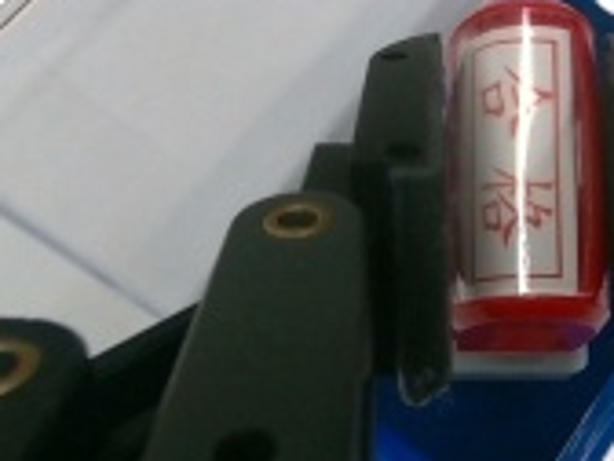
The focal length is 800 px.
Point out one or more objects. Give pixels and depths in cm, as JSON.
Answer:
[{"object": "red stamp", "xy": [528, 170], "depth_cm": 9.8}]

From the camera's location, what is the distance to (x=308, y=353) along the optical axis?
0.214 feet

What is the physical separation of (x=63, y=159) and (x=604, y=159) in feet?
0.37

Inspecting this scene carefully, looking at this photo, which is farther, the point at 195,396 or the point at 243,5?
the point at 243,5

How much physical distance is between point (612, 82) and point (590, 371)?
3.39 inches

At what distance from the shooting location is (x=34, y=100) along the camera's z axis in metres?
0.16

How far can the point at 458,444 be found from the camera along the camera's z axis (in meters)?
0.17

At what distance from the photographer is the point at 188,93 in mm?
209

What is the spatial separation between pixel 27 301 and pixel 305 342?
0.16 metres

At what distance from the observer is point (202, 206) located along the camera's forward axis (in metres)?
0.21

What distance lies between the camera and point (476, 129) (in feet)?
0.33

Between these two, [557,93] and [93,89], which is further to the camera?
[93,89]

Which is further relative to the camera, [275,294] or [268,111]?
[268,111]

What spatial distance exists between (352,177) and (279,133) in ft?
0.43

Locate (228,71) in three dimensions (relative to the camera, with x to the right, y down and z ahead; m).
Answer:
(-0.020, -0.042, 0.216)

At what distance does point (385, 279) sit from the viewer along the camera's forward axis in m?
0.09

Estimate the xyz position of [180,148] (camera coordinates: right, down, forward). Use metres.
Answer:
(-0.031, -0.022, 0.216)

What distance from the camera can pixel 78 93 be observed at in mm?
170
